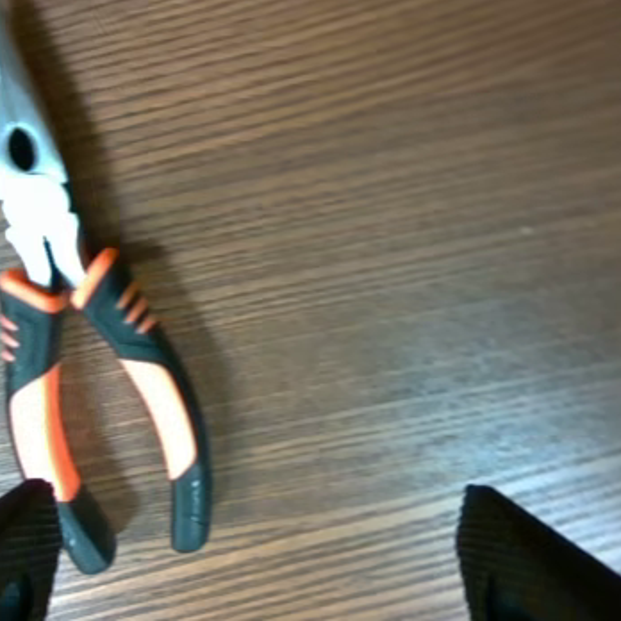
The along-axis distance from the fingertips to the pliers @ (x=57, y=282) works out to 3 inches.
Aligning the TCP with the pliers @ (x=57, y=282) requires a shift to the left.
